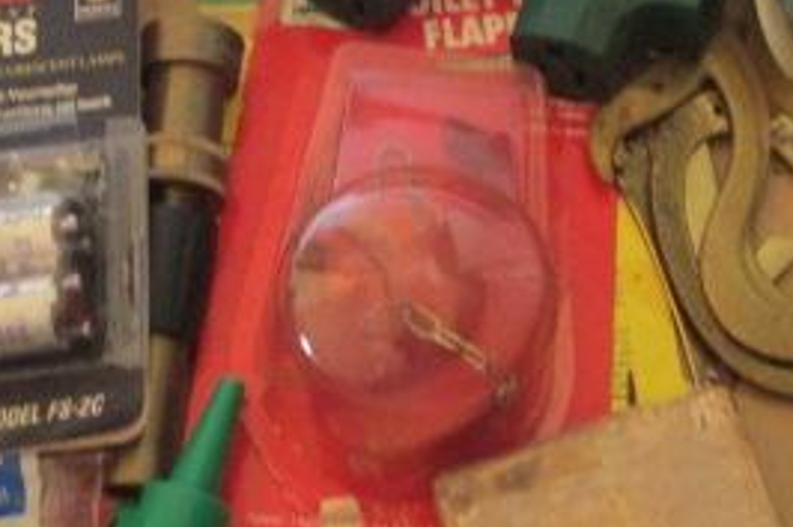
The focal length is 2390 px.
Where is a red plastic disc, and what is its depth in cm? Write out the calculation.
Position in the image: (418, 314)
Opposite edges: (409, 462), (424, 171)
Apparent size = √((424 - 409)² + (462 - 171)²) = 291 px
Physical size ≈ 8.0 cm
Depth = focal length · physical size / apparent size = 2390 · 8.0 / 291 = 65.7 cm
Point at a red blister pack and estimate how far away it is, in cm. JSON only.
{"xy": [403, 272], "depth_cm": 65.9}
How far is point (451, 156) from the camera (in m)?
0.687
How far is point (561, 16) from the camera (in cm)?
67.4
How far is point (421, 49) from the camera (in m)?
0.705
